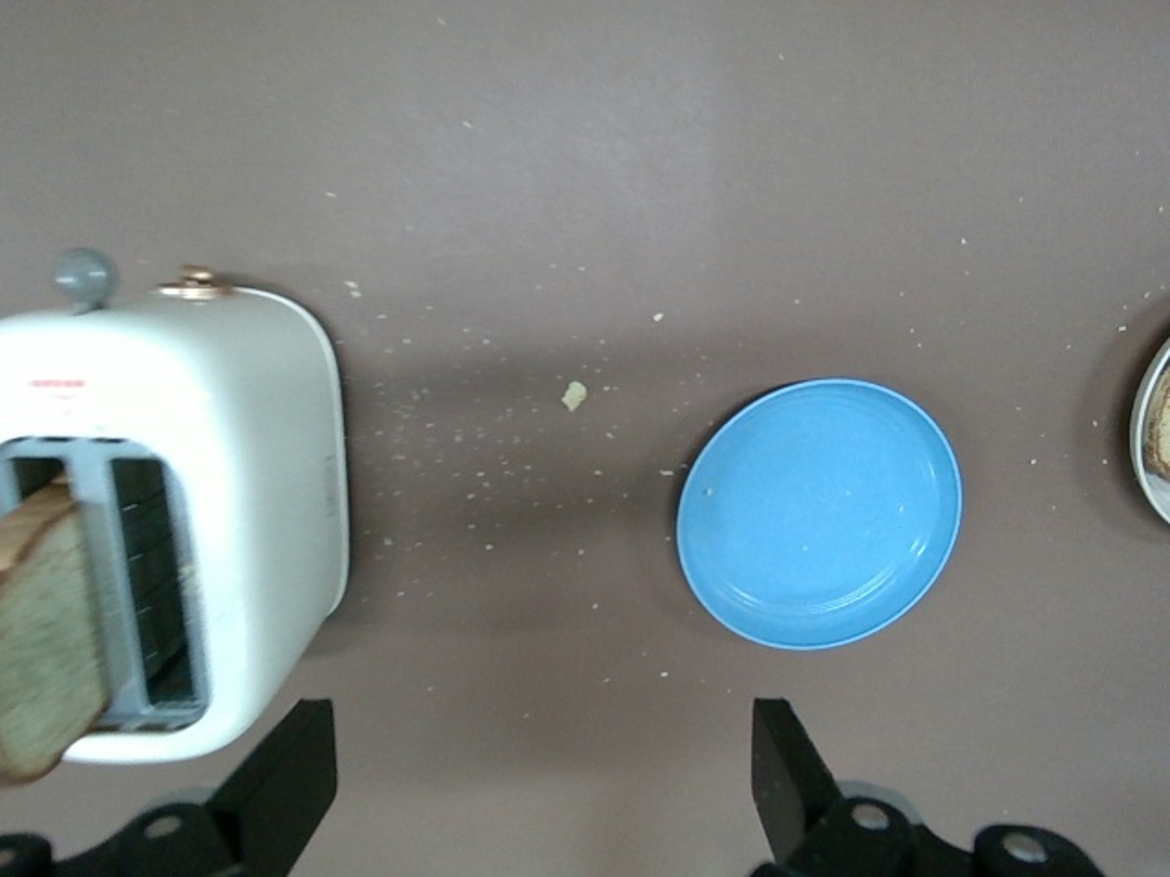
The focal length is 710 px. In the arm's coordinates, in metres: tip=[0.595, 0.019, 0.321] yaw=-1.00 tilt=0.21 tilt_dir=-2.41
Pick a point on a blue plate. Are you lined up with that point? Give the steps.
Blue plate: at (821, 514)
Where the gripper would land: (557, 398)
Error right in the image ≈ 0.184 m
Error up in the image ≈ -0.089 m
Image right, in the arm's axes = (cos(yaw), sin(yaw)) = (cos(-1.00), sin(-1.00)) = (0.540, -0.841)
Image up, in the arm's axes = (-sin(yaw), cos(yaw)) = (0.841, 0.540)
Move = error right * image right + error up * image up = 0.184 * (0.540, -0.841) + (-0.089) * (0.841, 0.540) = (0.025, -0.203) m
Goal = tip + move = (0.595, 0.019) + (0.025, -0.203) = (0.620, -0.184) m
Length of the move = sqrt(0.025^2 + (-0.203)^2) = 0.205 m
Lined up (within 0.02 m)? 0.205 >= 0.02, so no
